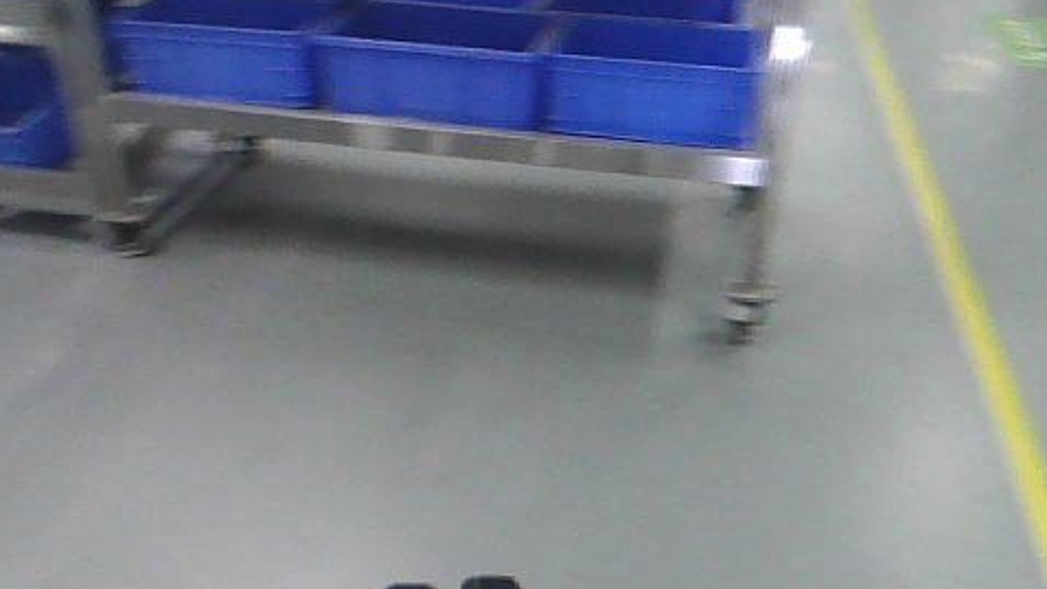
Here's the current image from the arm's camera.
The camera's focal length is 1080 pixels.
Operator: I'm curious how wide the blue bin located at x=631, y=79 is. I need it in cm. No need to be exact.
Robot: Maybe 40 cm.
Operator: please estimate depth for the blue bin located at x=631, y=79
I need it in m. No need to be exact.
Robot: The camera is 2.08 m from the blue bin located at x=631, y=79.
